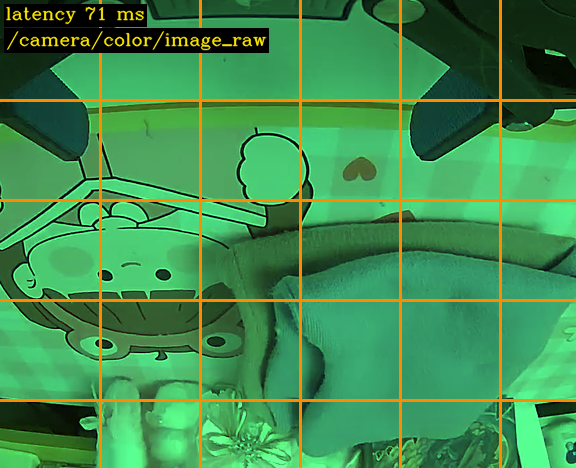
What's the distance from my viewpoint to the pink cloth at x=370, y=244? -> 26.0 cm
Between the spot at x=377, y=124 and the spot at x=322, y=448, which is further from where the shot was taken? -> The spot at x=322, y=448
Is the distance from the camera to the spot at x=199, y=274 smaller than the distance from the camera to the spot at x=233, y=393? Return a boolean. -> True
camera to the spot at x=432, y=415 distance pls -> 35.5 cm
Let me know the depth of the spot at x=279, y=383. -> 30.3 cm
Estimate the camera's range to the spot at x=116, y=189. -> 24.7 cm
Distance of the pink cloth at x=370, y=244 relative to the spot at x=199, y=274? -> 10.7 cm
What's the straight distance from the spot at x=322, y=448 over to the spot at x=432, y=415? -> 8.9 cm
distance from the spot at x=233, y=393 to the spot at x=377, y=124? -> 25.9 cm
